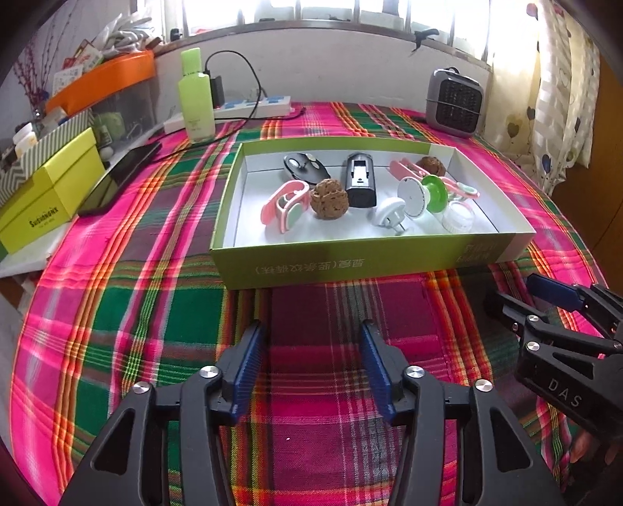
Seen from the camera, the point at 301,127 lies at a depth of 32.1cm.
The point at 428,144 is at a depth of 21.6cm.
From where the picture was taken, the point at 205,347 is about 11.8cm away.
Measured point to point, the point at 428,144 and the point at 301,127 are 19.3cm apart.
